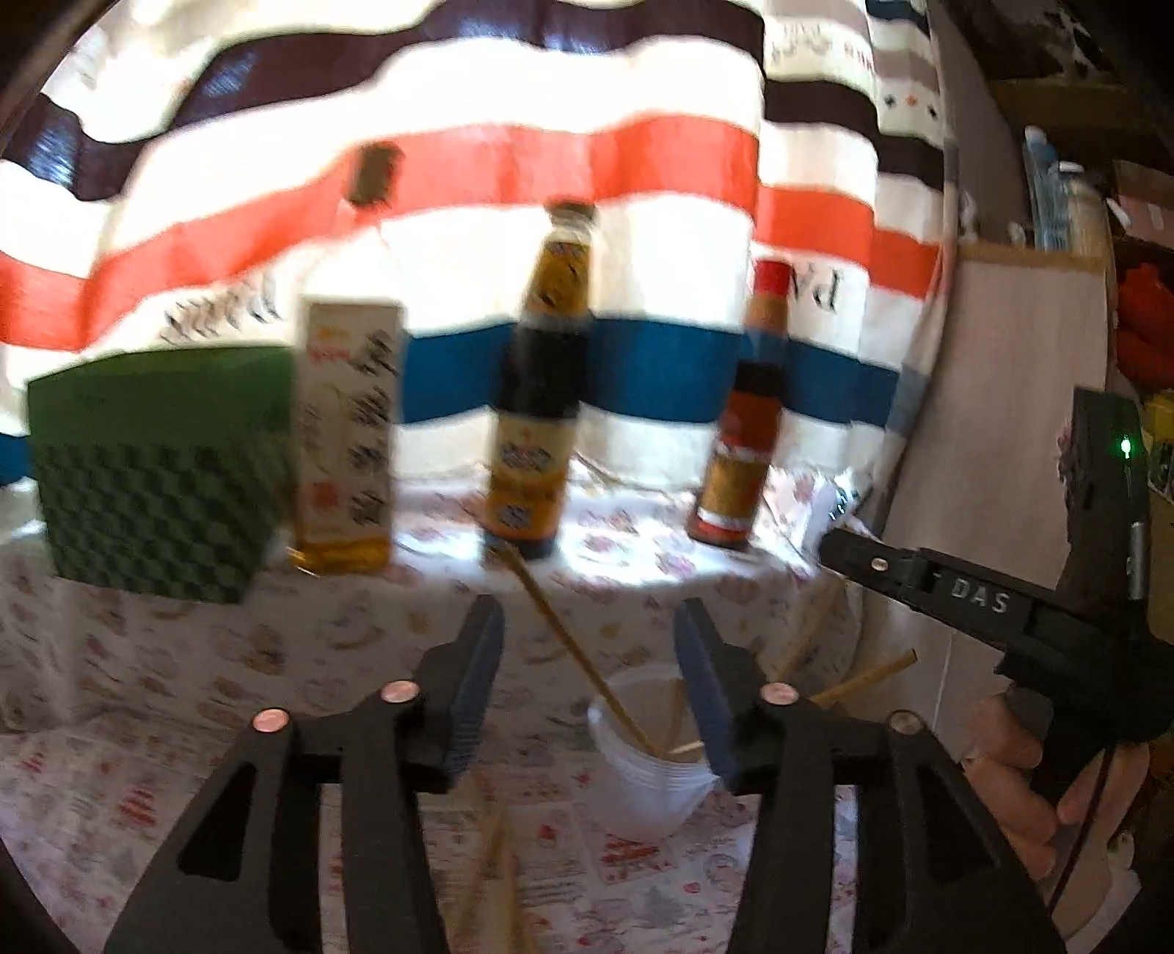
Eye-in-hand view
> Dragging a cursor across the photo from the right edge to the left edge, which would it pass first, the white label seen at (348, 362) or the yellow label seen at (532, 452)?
The yellow label
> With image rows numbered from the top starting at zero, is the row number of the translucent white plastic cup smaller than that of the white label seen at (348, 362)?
No
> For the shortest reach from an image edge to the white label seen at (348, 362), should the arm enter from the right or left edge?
Left
